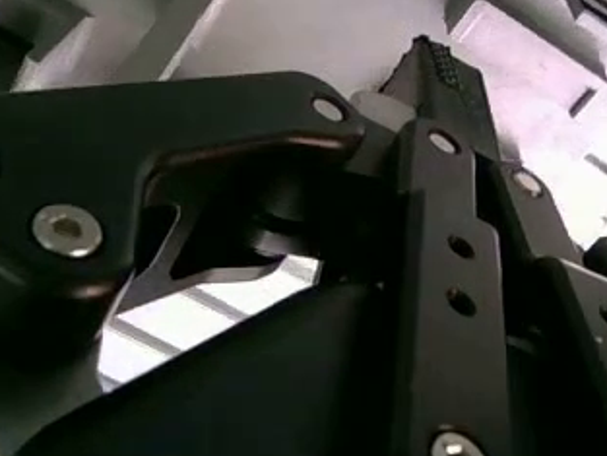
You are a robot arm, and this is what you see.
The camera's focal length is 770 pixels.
**Range to the point at 140,340? Reply in plain English.**
It's roughly 37.9 cm from the lens.

**Compute the norm of the vector from the point at 450,99 to the point at 33,396. Reply in plain English.**
Approximately 9.3 cm.

**am i right that the point at 33,396 is further from camera than the point at 590,195**
No.

**Is the point at 179,88 more remote from the camera than the point at 450,99?**
No.

